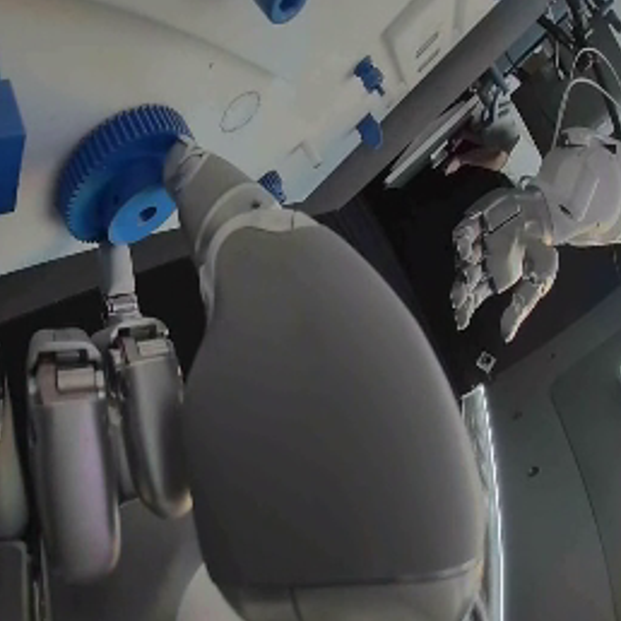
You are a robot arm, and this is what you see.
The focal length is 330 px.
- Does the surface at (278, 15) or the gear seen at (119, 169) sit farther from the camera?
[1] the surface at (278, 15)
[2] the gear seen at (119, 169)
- 2
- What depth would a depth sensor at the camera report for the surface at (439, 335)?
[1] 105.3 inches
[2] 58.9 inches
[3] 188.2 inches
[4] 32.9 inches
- 1
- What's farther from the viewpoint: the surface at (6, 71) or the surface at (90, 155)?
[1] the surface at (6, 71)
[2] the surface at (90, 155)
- 2
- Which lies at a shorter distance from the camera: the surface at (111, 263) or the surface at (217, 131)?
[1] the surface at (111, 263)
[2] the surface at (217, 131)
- 1
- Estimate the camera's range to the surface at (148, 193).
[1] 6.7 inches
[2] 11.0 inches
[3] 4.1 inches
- 3
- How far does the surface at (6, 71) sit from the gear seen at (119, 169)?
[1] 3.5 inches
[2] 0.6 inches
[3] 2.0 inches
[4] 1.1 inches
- 3
